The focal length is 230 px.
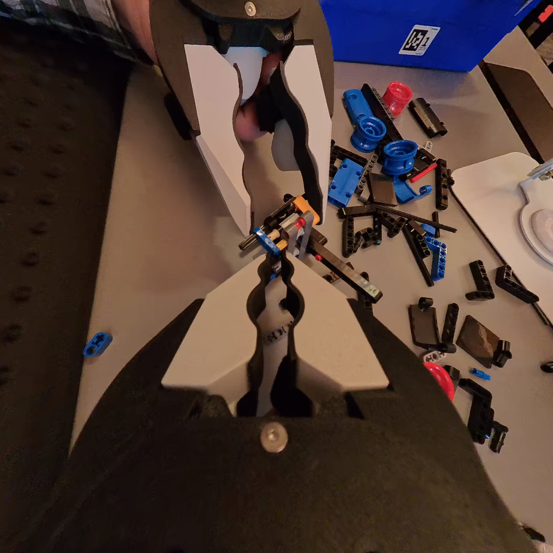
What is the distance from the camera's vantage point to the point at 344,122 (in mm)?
269

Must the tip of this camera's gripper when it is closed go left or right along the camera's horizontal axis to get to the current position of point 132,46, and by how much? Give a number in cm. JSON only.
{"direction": "left", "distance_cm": 11.9}

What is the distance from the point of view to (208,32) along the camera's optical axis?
4.89 inches

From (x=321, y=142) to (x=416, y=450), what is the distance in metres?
0.156

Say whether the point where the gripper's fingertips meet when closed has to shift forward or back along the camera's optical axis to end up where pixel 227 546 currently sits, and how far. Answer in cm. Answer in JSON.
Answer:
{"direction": "back", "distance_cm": 11.6}

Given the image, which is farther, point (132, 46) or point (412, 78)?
point (412, 78)

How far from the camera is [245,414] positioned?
15.1 centimetres

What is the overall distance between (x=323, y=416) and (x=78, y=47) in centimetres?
33.2

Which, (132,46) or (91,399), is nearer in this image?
(91,399)

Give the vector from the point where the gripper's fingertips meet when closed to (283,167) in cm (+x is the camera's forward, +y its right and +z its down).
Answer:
(3.8, 0.5, -7.4)

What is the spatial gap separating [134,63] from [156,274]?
0.761ft

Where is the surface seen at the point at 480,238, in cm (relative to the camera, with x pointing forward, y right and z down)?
(24.7, 21.7, -4.1)

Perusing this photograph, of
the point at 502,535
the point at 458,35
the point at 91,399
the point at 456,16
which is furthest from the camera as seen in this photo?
the point at 458,35

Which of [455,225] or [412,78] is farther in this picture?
[412,78]

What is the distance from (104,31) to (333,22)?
23.6 centimetres

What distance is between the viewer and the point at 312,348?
2.91 inches

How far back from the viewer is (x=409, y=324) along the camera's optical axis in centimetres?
19.6

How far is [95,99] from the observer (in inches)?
7.56

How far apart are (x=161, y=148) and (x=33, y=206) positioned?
10.5cm

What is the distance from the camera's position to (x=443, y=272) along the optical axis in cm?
21.2

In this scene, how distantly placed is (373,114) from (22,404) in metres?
0.392

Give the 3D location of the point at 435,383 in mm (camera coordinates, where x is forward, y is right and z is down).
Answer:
(64, 44, 30)

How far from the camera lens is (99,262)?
16.6cm

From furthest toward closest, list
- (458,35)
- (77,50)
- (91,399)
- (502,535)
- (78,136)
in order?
(458,35), (77,50), (78,136), (91,399), (502,535)

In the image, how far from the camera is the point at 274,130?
17.4 centimetres

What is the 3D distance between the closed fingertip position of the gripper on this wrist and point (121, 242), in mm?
118

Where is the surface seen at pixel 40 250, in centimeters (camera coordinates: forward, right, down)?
(14.2, -14.4, -1.6)
